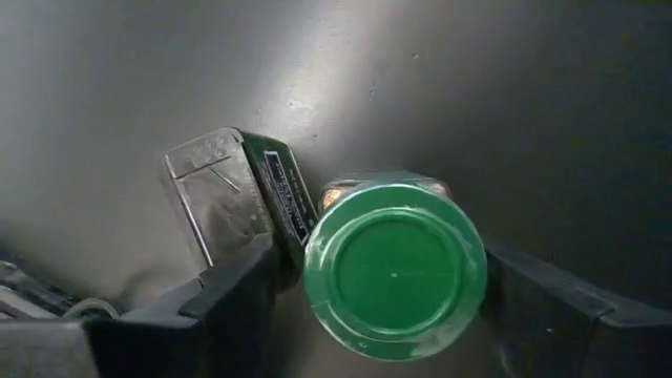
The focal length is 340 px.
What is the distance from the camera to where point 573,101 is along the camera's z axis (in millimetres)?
177

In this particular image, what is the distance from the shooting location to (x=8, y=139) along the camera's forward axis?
0.625ft

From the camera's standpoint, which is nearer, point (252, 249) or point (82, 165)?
point (252, 249)

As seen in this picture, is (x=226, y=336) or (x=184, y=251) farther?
(x=184, y=251)

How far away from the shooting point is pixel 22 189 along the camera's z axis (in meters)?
0.194

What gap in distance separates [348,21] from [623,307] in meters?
0.166

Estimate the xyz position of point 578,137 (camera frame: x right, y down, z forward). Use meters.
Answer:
(0.127, -0.029, 0.179)

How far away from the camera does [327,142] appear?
0.604ft

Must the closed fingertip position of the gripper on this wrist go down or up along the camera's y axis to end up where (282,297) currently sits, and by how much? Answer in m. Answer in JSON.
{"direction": "down", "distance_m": 0.041}

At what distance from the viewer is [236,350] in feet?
0.239

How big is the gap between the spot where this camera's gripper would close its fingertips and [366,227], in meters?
0.034

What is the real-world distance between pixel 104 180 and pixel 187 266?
0.221 ft

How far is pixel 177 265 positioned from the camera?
0.195 m

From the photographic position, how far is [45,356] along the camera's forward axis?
36 mm

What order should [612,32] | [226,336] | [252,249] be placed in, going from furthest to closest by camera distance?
1. [612,32]
2. [252,249]
3. [226,336]

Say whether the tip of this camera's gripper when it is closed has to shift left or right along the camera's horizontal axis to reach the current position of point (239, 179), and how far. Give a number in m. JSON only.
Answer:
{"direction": "left", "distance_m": 0.043}

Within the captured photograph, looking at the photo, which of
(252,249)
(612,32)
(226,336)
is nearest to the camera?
(226,336)

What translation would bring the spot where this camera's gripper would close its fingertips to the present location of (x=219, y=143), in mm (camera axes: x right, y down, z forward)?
(-49, -35, 2)

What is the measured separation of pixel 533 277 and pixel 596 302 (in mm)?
12

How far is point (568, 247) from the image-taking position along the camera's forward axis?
0.185 metres

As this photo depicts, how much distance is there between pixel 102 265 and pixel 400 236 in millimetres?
197

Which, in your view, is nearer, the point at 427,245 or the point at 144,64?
the point at 427,245

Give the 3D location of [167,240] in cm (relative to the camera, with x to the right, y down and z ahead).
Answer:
(-9.8, 2.8, 19.4)

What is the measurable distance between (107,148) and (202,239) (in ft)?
0.398

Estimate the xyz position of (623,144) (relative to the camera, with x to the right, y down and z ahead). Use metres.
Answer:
(0.151, -0.025, 0.178)

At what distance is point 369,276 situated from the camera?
7.8 cm
